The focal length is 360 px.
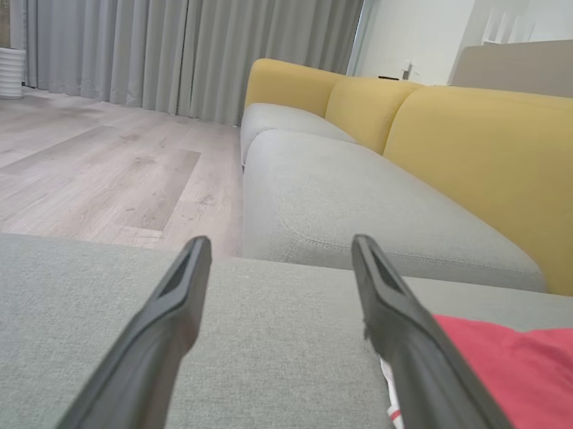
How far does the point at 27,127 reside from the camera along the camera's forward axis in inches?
79.92

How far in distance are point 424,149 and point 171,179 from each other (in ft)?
3.70

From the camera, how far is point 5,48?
251.6cm

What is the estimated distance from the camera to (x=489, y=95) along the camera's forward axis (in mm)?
1107

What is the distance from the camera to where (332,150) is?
48.72 inches

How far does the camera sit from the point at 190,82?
11.104ft

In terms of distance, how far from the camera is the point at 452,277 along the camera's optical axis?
0.64 metres

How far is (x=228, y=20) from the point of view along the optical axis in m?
3.23

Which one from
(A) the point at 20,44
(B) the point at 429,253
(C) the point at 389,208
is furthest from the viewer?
(A) the point at 20,44

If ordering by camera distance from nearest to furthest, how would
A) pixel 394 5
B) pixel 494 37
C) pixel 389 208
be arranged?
pixel 389 208 < pixel 494 37 < pixel 394 5

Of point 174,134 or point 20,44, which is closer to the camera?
point 174,134

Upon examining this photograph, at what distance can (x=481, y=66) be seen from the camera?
1590 millimetres

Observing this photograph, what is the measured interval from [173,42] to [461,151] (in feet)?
9.76

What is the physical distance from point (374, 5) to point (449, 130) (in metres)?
2.35

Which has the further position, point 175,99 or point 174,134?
point 175,99

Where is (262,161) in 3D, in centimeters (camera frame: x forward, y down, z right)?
(110.8, -16.4, -7.5)

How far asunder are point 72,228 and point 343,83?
6.509ft

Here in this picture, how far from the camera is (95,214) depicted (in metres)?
1.22

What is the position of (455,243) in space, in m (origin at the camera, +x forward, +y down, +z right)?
(0.681, 0.055, 0.319)

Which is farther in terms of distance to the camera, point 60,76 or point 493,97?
point 60,76

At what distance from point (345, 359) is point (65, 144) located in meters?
2.07

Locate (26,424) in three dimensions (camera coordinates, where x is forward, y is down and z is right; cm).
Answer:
(18.2, 11.3, -14.0)

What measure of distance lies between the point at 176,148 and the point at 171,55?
4.882 ft
